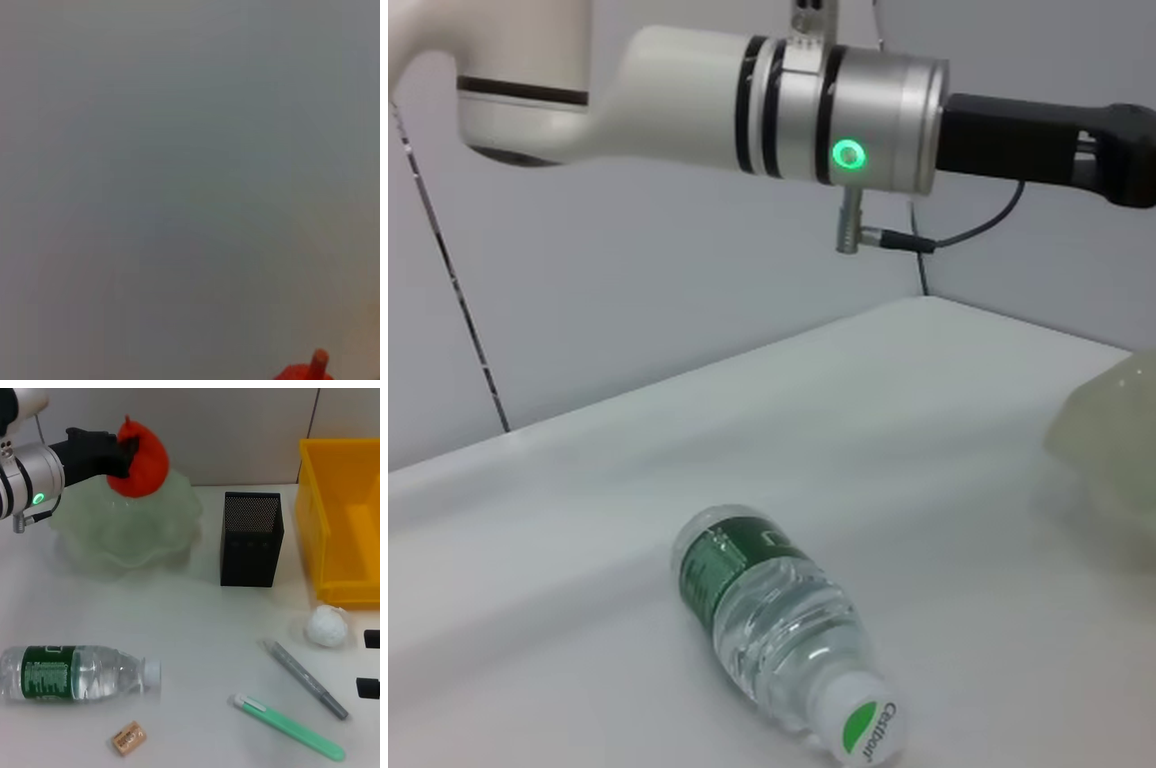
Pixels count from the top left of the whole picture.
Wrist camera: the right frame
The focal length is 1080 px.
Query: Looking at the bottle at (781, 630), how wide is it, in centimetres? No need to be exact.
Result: 6
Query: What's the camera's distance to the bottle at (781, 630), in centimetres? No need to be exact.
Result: 44
